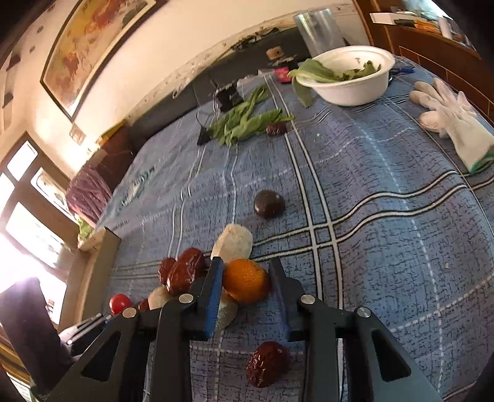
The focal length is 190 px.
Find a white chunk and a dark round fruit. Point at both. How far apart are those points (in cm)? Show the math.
White chunk: pixel (234, 243), depth ≈ 14.0 cm
Dark round fruit: pixel (268, 203), depth ≈ 15.5 cm
Difference in the image plane ≈ 4.1 cm
Depth difference = 15.5 - 14.0 = 1.5 cm
Distance = sqrt(difference in the image plane^2 + depth difference^2) = sqrt(4.1^2 + 1.5^2) = 4.4 cm
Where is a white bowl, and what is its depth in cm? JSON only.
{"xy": [354, 92], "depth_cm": 16.2}
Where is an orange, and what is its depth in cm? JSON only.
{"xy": [246, 282], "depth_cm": 11.2}
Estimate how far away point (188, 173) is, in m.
0.29
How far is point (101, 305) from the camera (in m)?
0.21
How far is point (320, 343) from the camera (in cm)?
5.0
